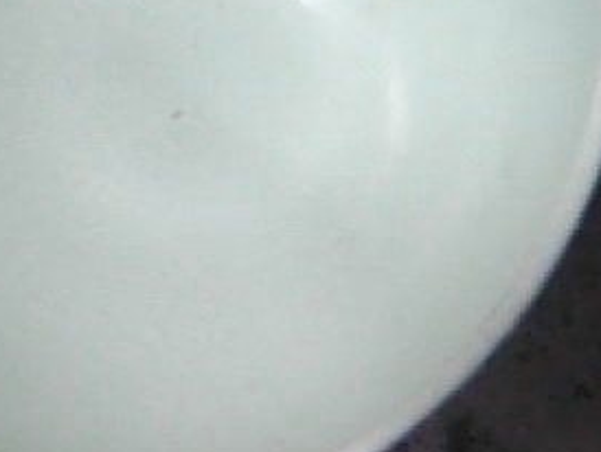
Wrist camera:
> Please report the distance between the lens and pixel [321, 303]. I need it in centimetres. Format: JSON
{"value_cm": 16}
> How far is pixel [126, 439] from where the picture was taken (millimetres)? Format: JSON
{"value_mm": 150}
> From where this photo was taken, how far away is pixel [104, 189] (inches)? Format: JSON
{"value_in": 7}
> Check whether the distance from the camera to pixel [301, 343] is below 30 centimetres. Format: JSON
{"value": true}
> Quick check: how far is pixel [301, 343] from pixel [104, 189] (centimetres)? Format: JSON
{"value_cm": 4}
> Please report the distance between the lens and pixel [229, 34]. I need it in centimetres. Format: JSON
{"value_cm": 18}
